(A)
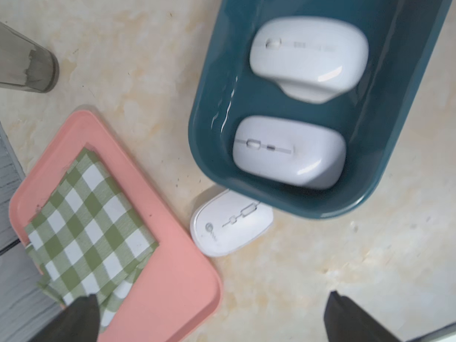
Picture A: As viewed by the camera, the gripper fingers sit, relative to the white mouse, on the left.
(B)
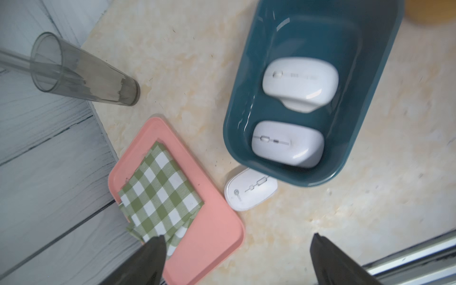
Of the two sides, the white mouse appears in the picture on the right.
